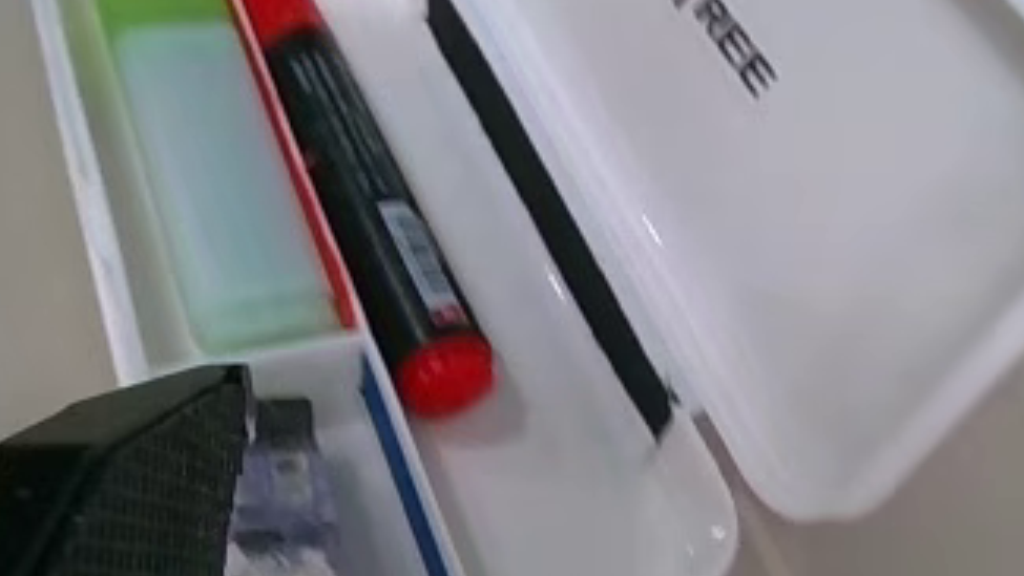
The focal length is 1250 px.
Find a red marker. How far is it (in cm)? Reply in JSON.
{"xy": [436, 347], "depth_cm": 21.5}
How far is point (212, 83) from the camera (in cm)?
25.1
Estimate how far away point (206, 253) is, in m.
0.224
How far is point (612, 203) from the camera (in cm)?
25.2
